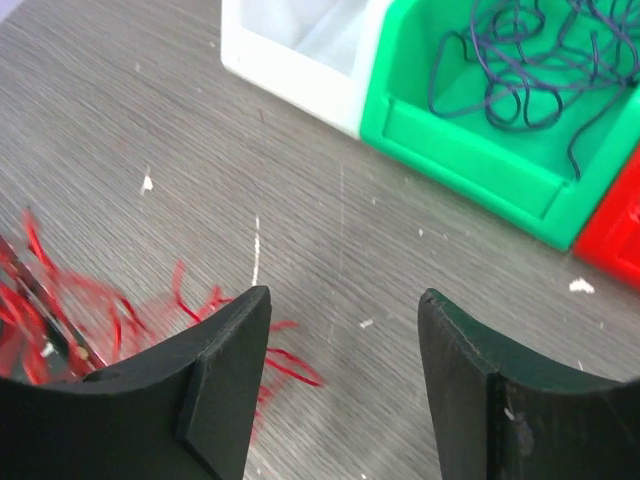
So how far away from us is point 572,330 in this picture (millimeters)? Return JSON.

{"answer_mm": 192}

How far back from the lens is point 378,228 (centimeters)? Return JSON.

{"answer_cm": 24.4}

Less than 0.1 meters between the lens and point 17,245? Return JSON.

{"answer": false}

